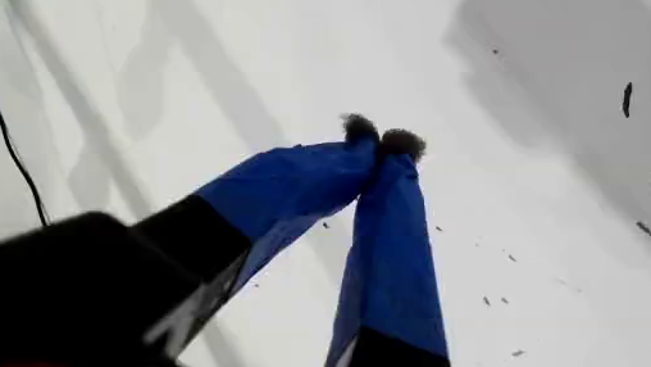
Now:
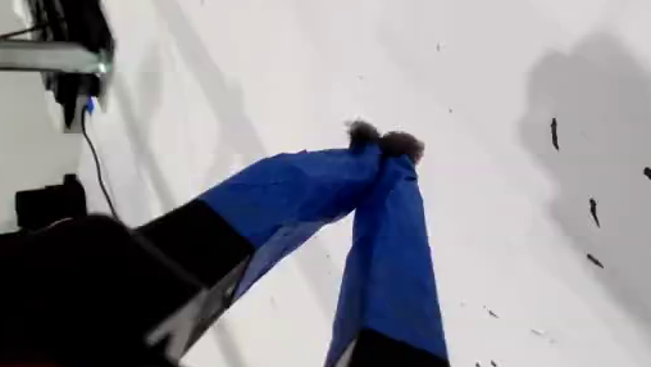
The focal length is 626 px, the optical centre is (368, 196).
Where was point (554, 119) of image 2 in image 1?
[629, 85]
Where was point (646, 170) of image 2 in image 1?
out of view
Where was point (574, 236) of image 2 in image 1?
[627, 204]
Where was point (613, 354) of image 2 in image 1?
[641, 313]
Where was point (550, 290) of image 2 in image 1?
[585, 247]
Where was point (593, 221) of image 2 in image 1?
out of view
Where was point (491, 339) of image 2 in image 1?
[506, 279]
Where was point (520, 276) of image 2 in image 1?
[553, 229]
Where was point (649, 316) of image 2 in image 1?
out of view
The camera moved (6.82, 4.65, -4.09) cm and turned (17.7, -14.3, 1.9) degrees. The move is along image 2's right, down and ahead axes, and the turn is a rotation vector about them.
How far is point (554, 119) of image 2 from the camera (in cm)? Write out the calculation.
In image 1: (629, 85)
Lens distortion: small
With the camera's turn undone = (629, 85) rotated by (-17.7, 14.3, -1.9) degrees = (834, 266)
Parallax in x = 834 - 554 = 280 px
Pixels from centre = 834 - 368 = 466 px
Depth = (focal length · move right - pixels from centre · move ahead) / parallax = (626 · 6.82 - 466 · (-4.09)) / 280 = (4269.32 - (-1905.94)) / 280 = 6175.26 / 280 = 22.1 cm
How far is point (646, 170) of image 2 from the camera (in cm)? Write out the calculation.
In image 1: out of view, so can't triangulate
Depth by eye ≈ 19.9 cm
